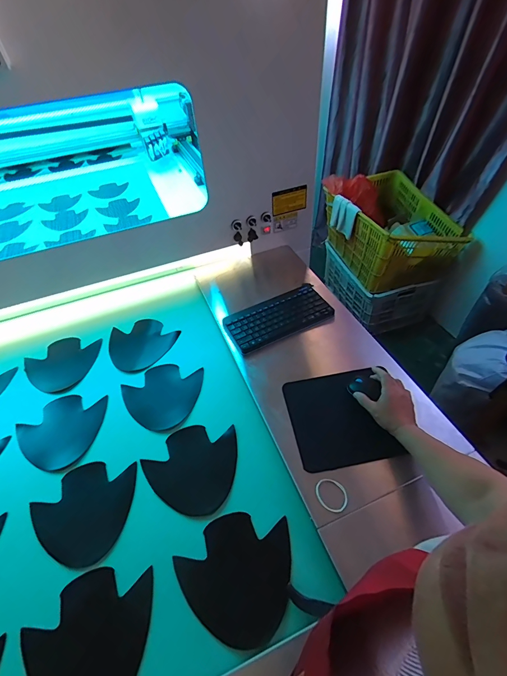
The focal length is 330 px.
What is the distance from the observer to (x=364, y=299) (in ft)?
6.24

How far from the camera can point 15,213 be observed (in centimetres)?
157.1

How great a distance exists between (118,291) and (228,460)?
69.1 centimetres

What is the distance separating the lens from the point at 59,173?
78.00 inches

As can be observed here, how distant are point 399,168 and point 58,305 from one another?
6.498 feet

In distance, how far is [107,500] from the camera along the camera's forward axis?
657mm

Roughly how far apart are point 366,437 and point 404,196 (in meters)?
1.80

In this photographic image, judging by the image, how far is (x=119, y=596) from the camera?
0.55 m

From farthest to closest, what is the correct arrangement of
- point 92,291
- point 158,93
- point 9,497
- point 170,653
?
point 158,93 → point 92,291 → point 9,497 → point 170,653

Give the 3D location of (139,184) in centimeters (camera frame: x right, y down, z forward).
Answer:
(-57.9, -77.9, 168.4)

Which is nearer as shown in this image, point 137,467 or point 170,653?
point 170,653

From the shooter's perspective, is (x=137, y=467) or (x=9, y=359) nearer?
(x=137, y=467)

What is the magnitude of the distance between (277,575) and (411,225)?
181.9 cm

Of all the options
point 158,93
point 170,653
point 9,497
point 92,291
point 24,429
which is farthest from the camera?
point 158,93

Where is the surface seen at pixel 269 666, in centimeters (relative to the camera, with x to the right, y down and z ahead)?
(2.2, 46.0, 46.3)

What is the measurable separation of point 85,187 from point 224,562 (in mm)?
1874

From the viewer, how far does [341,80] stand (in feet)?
6.39

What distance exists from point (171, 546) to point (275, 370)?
414mm

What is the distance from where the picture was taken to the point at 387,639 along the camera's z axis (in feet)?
0.76

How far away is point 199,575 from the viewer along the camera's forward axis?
0.56m

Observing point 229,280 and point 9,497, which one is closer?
point 9,497

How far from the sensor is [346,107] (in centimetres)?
198.1

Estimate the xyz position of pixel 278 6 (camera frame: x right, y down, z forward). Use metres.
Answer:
(0.066, -0.873, 0.872)
